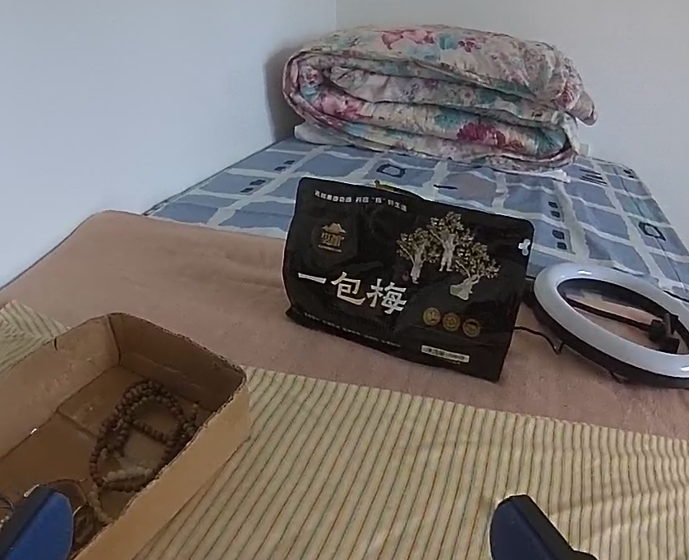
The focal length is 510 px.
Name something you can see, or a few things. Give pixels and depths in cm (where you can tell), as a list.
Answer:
- black snack bag (405, 284): 47.5 cm
- shallow cardboard box (142, 473)
- white ring light (622, 333)

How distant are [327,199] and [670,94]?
1433mm

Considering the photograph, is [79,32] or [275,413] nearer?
[275,413]

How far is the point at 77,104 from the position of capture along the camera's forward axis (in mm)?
647

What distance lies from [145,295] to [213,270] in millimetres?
94

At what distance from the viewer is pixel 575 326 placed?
493 millimetres

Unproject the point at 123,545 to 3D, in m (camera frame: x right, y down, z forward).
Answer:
(-0.131, 0.159, 0.253)

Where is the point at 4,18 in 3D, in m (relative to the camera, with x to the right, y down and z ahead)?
(-0.414, -0.358, 0.478)

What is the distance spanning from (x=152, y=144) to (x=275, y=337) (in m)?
0.531

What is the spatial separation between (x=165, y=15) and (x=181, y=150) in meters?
0.273

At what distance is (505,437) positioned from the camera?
39.0 cm

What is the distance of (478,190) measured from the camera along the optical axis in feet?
3.278

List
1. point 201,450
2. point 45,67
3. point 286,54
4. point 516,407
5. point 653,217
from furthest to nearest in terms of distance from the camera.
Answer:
point 286,54 > point 653,217 > point 45,67 > point 516,407 > point 201,450

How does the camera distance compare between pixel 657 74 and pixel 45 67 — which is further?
pixel 657 74

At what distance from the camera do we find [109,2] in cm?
64.7

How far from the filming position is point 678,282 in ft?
2.355

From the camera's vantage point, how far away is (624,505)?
0.324 m

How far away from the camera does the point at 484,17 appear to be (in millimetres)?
1390
